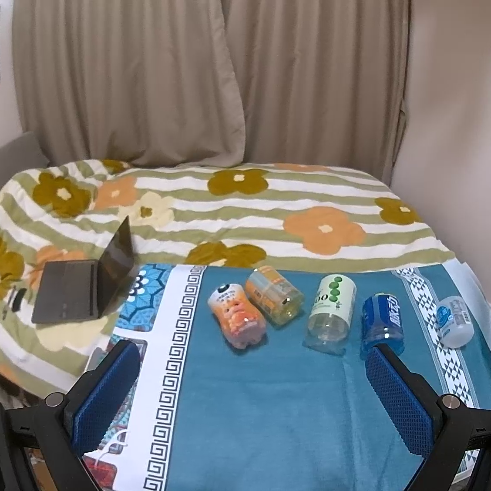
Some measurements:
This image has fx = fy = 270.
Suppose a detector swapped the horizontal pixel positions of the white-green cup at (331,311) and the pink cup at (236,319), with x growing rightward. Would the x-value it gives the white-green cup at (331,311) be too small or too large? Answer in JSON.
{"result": "too small"}
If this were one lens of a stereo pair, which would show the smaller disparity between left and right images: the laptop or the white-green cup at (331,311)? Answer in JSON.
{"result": "the laptop"}
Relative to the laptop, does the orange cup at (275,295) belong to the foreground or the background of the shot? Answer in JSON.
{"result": "the foreground"}
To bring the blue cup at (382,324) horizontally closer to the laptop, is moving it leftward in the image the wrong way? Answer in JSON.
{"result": "no"}
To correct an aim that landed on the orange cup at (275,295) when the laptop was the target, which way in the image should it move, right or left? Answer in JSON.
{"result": "left"}
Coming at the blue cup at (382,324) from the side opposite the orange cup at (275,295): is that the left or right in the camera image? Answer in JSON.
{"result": "right"}
